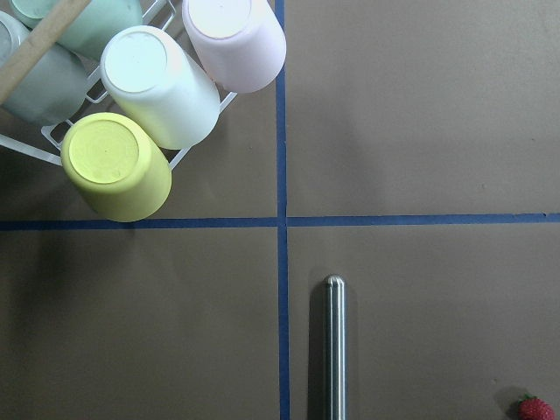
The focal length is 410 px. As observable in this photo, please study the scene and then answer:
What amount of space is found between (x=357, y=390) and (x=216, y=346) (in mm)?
145

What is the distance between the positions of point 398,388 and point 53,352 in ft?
1.135

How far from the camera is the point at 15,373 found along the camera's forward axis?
40.9cm

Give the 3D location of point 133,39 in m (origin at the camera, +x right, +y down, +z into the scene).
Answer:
(-0.099, -0.116, 0.272)

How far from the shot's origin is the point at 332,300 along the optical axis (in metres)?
0.391

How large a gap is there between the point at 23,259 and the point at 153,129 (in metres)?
0.232

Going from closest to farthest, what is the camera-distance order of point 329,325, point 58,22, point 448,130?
point 58,22 < point 329,325 < point 448,130

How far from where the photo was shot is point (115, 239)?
1.373 feet

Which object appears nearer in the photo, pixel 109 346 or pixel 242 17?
pixel 242 17

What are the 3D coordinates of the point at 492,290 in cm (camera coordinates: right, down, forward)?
(21.0, 7.7, 40.3)

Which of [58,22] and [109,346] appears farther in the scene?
[109,346]

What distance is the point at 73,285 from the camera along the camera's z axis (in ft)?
1.362

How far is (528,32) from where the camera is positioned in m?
0.425

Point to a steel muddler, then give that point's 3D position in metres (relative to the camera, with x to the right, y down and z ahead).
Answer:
[336, 346], at (0.053, 0.127, 0.388)

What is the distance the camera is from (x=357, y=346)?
0.402 metres

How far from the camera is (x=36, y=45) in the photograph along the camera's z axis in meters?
0.263

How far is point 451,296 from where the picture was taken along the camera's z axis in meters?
0.404
